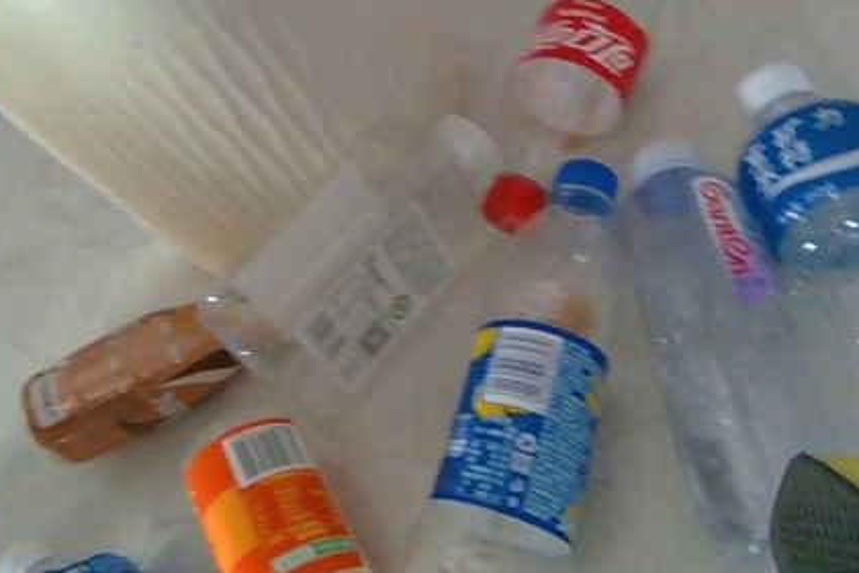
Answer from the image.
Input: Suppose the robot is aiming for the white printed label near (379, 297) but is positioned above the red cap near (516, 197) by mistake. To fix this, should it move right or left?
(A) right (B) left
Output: (B) left
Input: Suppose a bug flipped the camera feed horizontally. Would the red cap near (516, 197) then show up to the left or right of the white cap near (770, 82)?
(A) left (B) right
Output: (B) right
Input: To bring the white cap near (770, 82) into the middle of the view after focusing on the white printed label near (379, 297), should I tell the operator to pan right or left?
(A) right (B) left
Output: (A) right
